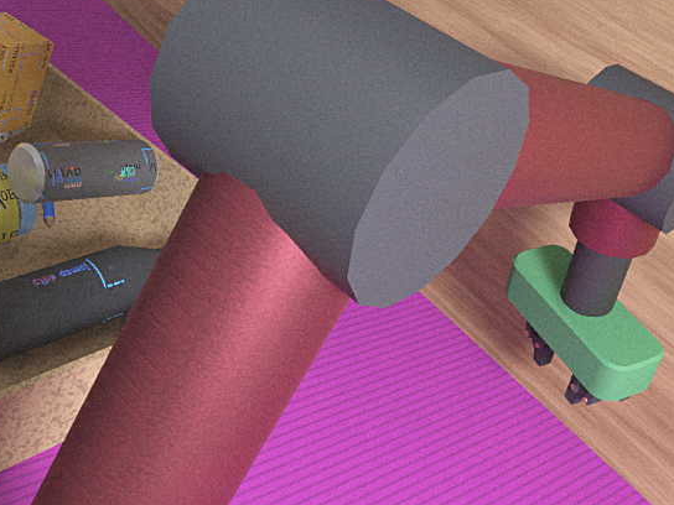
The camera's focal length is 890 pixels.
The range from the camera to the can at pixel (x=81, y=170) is 78.8 centimeters.
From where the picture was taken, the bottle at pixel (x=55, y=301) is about 70.6 centimeters away.
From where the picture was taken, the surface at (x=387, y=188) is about 23.1 centimeters away.
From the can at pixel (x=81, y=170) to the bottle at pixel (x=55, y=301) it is 13.8 centimeters.
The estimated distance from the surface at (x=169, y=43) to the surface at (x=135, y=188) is 60.1 centimeters.
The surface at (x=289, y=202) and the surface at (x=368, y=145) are 3.1 centimeters apart.
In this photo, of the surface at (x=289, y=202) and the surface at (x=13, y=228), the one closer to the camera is the surface at (x=289, y=202).
